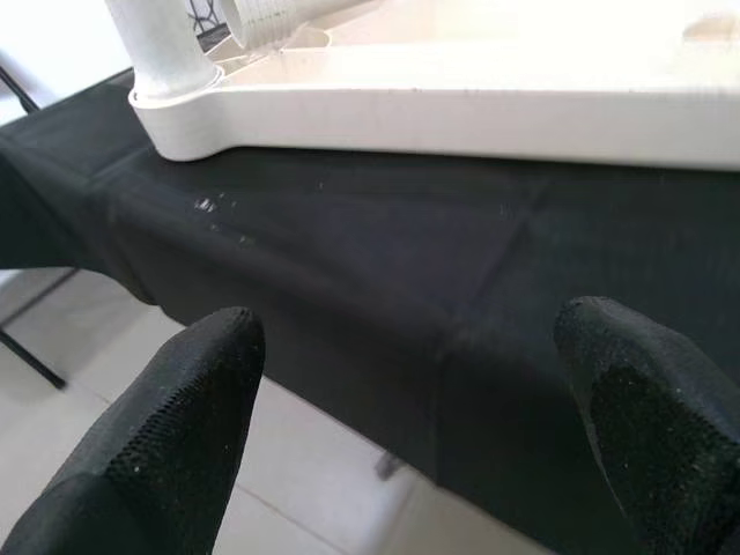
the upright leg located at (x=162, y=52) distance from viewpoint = 26.2 cm.
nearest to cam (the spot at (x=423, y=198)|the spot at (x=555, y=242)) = The spot at (x=555, y=242).
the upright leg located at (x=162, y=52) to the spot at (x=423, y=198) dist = 17.2 cm.
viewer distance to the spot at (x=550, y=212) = 20.9 cm.
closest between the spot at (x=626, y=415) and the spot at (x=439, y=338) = The spot at (x=626, y=415).
